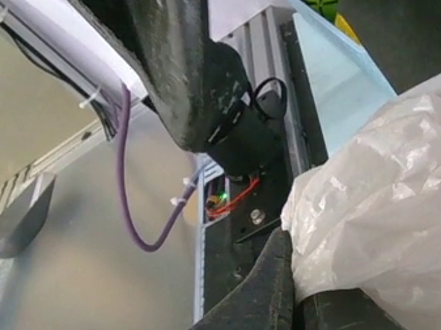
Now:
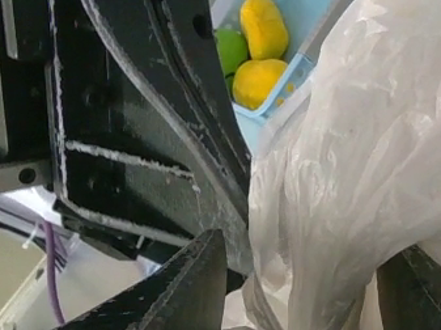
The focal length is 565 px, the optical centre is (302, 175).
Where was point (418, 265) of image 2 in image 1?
on the gripper
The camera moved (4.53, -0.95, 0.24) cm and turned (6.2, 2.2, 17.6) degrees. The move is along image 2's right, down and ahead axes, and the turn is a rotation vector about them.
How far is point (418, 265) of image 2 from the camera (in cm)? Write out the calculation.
Same point in image 1: it moves with the camera, so can't triangulate
Depth by eye ≈ 11.3 cm
